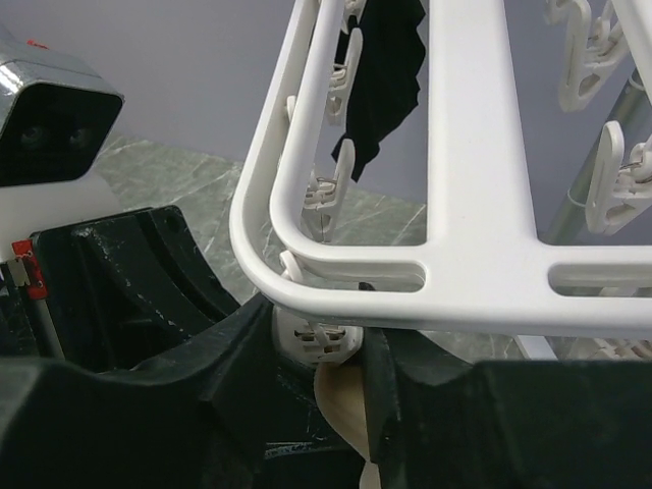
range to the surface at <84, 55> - 0.716 m
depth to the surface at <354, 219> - 0.657 m
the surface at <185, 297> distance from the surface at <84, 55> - 0.777 m
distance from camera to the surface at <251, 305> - 0.118 m
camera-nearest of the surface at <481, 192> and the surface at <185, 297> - the surface at <481, 192>
